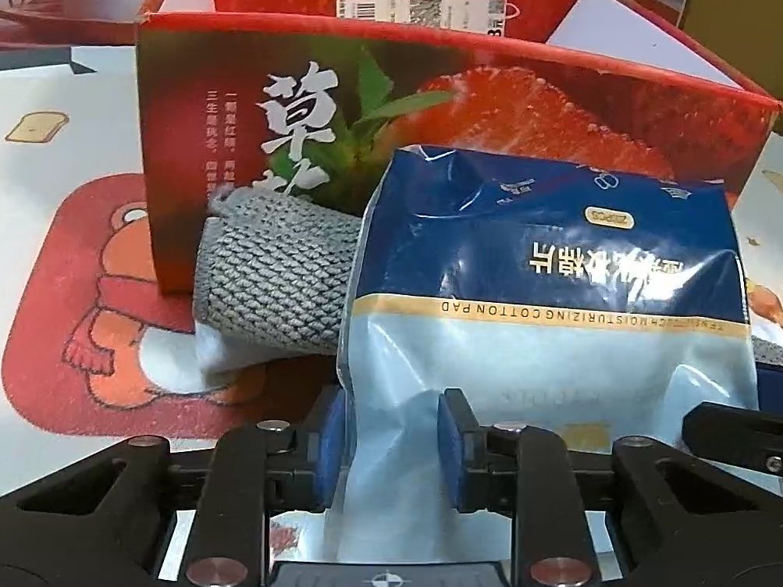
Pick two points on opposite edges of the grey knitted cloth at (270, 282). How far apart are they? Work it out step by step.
Real size: about 5.4 cm
Opposite edges: (258, 345), (288, 194)
Size in pixels = sqrt((288 - 258)^2 + (345 - 194)^2) = 154 px
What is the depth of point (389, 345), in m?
0.156
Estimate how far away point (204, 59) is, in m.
0.190
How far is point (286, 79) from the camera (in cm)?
20.0
